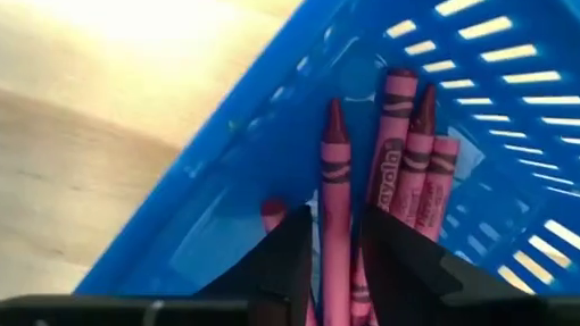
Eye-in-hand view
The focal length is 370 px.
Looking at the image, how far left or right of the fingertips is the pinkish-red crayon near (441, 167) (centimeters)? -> Right: 3 cm
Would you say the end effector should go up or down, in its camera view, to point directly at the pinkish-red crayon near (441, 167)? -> Up
